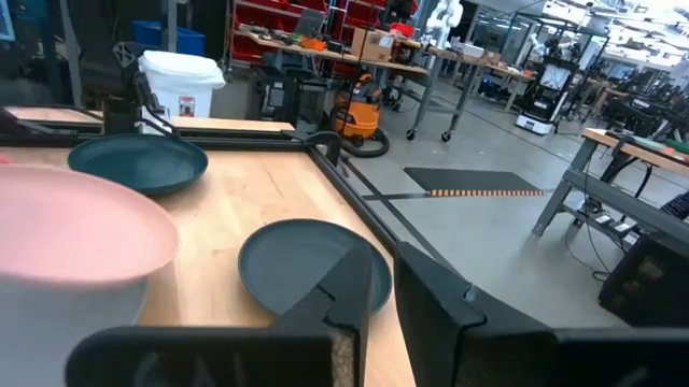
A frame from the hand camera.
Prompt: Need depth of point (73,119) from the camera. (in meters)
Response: 0.64m.

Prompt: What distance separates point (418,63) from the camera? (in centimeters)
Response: 356cm.

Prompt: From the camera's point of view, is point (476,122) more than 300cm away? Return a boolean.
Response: True

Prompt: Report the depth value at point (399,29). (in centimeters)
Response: 354cm.

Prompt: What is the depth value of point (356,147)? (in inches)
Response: 125in.

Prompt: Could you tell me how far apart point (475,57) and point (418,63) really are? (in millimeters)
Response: 576mm.

